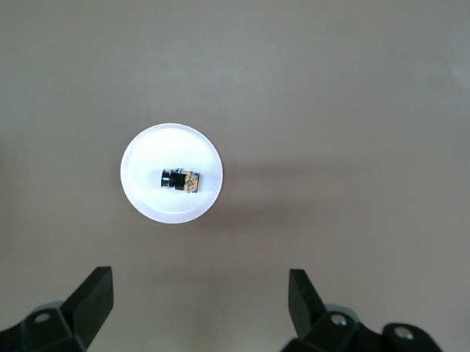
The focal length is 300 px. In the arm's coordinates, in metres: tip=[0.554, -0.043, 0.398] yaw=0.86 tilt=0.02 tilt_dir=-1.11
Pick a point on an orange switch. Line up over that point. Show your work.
Orange switch: at (179, 181)
Where the gripper would land: (217, 170)
Error right in the image ≈ -0.067 m
Error up in the image ≈ -0.017 m
Image right, in the arm's axes = (cos(yaw), sin(yaw)) = (cos(0.86), sin(0.86)) = (0.652, 0.758)
Image up, in the arm's axes = (-sin(yaw), cos(yaw)) = (-0.758, 0.652)
Move = error right × image right + error up × image up = -0.067 × (0.652, 0.758) + (-0.017) × (-0.758, 0.652) = (-0.031, -0.062) m
Target = tip + move = (0.554, -0.043) + (-0.031, -0.062) = (0.523, -0.105) m
Distance to move = √((-0.031)² + (-0.062)²) = 0.069 m
Lined up before the move (within 0.02 m)? 0.069 ≥ 0.02, so no
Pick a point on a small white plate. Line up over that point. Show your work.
Small white plate: at (151, 154)
Where the gripper would land: (217, 170)
Error right in the image ≈ -0.122 m
Error up in the image ≈ 0.030 m
Image right, in the arm's axes = (cos(yaw), sin(yaw)) = (cos(0.86), sin(0.86)) = (0.652, 0.758)
Image up, in the arm's axes = (-sin(yaw), cos(yaw)) = (-0.758, 0.652)
Move = error right × image right + error up × image up = -0.122 × (0.652, 0.758) + 0.030 × (-0.758, 0.652) = (-0.102, -0.073) m
Target = tip + move = (0.554, -0.043) + (-0.102, -0.073) = (0.452, -0.116) m
Distance to move = √((-0.102)² + (-0.073)²) = 0.125 m
Lined up before the move (within 0.02 m)? 0.125 ≥ 0.02, so no
